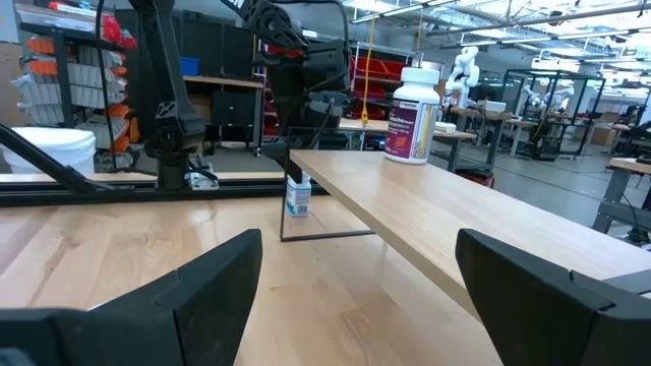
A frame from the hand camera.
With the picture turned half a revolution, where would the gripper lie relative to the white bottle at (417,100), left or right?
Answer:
right
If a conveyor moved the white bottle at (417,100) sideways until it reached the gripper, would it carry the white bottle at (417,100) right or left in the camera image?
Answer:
left
